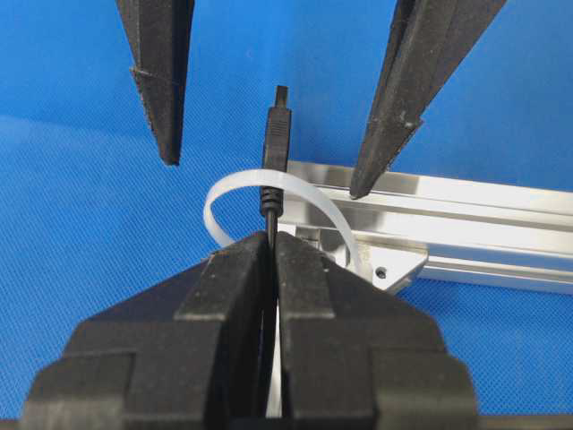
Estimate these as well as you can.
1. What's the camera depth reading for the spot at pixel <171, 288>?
10.1cm.
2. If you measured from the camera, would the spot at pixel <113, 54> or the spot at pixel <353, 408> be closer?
The spot at pixel <353, 408>.
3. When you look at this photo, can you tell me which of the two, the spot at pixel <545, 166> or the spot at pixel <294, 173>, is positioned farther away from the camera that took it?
The spot at pixel <545, 166>.
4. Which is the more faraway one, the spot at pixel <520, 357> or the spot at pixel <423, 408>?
The spot at pixel <520, 357>.
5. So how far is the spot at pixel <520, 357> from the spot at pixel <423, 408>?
15.1cm.
